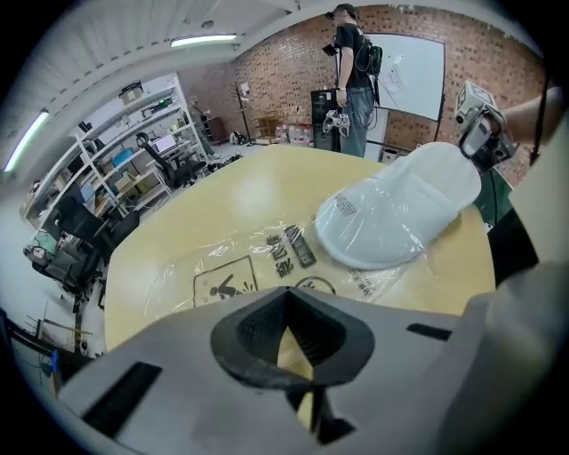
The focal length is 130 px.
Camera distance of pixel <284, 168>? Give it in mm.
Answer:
290 mm
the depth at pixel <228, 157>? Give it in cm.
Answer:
294.3 cm
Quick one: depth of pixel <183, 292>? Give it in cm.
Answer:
12.5 cm
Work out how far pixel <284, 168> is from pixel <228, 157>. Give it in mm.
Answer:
3331 mm
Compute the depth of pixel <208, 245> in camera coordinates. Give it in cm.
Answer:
17.0 cm
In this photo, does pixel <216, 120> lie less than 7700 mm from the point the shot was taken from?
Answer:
yes
